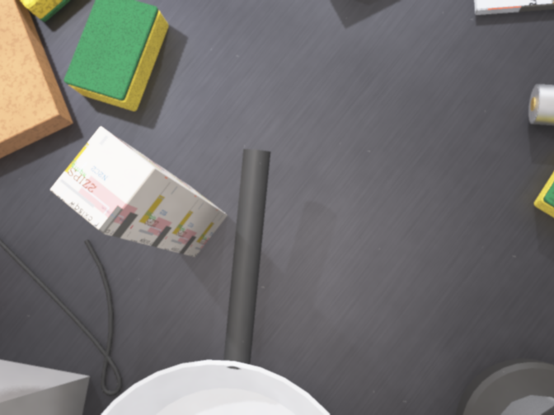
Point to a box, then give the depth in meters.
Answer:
(136,198), 0.343 meters

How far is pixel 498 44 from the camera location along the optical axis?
1.706 ft

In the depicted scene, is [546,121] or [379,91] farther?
[379,91]

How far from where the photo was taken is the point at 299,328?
0.506 m

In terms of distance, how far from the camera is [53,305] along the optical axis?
1.764 feet

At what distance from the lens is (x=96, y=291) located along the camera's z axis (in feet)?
1.753

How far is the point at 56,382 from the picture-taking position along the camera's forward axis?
478 millimetres

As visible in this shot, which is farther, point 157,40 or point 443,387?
point 157,40

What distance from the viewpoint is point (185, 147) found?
1.784ft

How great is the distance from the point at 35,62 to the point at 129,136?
0.106 m

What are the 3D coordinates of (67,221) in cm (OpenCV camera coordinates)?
(-19.2, 1.3, 54.8)

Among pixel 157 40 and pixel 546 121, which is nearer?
pixel 546 121

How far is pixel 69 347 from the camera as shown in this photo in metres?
0.530

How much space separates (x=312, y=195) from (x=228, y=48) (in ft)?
0.527

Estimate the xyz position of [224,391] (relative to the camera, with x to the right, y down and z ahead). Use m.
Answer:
(-0.044, 0.155, 0.502)

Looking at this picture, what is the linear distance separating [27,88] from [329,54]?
27.4 centimetres

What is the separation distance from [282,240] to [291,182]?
0.052 m

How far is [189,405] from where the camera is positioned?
50.4cm
